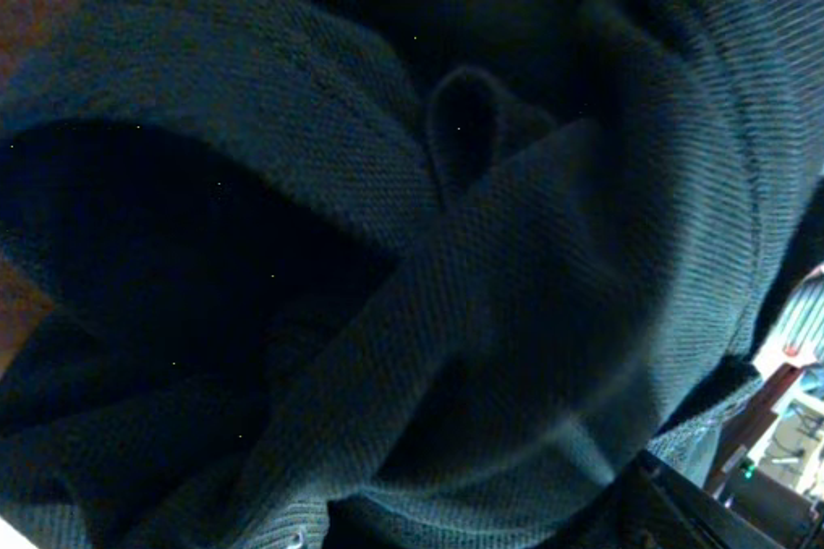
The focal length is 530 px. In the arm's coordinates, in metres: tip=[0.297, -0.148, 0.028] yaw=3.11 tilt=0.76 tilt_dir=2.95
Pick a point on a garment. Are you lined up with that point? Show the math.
Garment: at (395, 225)
Where the gripper would land if lowered straight down: (465, 478)
Offset right in the image ~ 0.001 m
Offset up in the image ~ 0.045 m
Image right, in the arm's axes = (cos(yaw), sin(yaw)) = (cos(3.11), sin(3.11)) = (-1.000, 0.032)
Image up, in the arm's axes = (-sin(yaw), cos(yaw)) = (-0.032, -1.000)
Move = offset right * image right + offset up * image up = 0.001 * (-1.000, 0.032) + 0.045 * (-0.032, -1.000) = (-0.002, -0.045) m
New position = tip + move = (0.297, -0.148) + (-0.002, -0.045) = (0.295, -0.193) m
Length of the move = sqrt((-0.002)**2 + (-0.045)**2) = 0.045 m
Lined up (within 0.02 m)? 0.045 >= 0.02, so no
